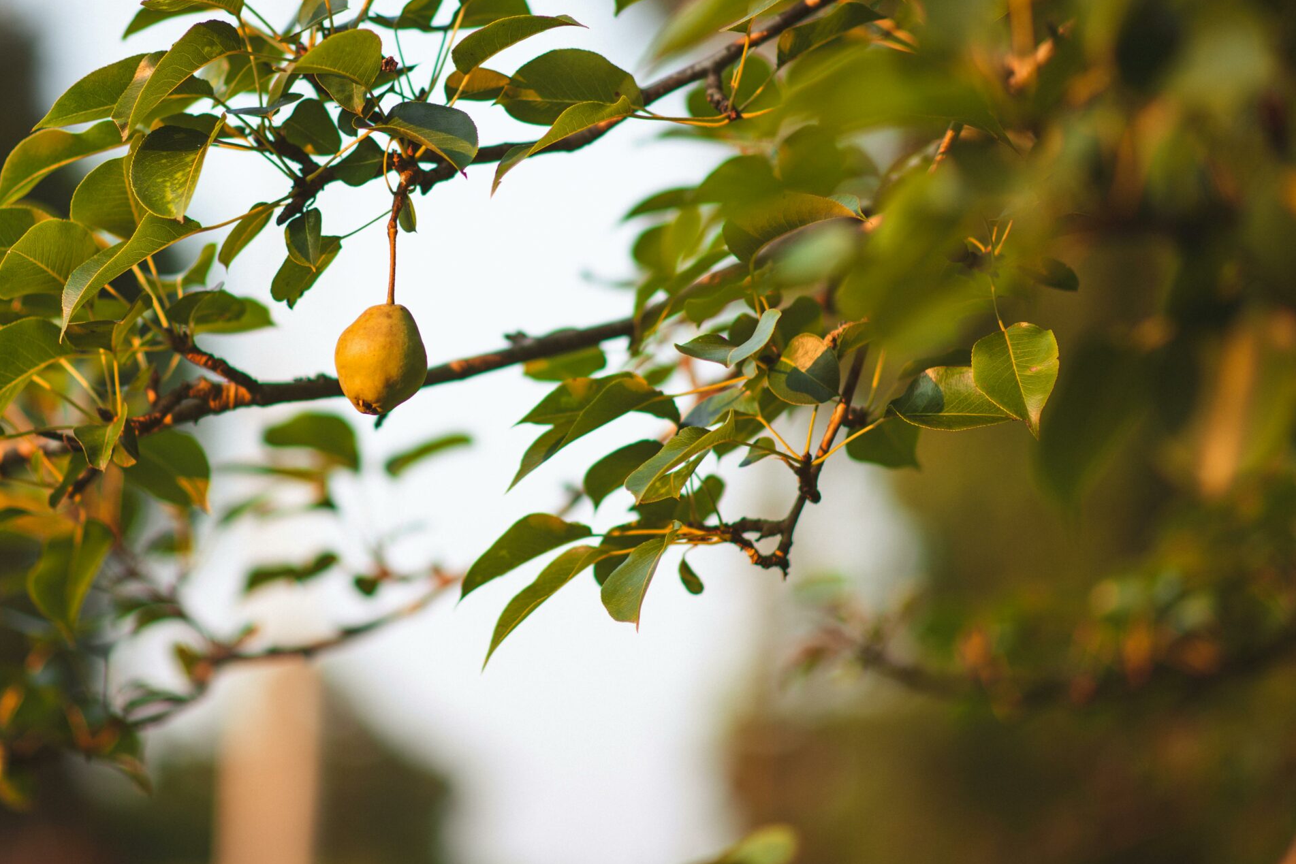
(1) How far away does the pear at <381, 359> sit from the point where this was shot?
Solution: Around 20.8 inches.
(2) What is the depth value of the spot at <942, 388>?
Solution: 20.1 inches.
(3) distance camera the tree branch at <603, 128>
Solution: Estimated at 21.6 inches.
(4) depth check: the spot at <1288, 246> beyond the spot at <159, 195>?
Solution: no
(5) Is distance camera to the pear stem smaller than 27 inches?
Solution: yes
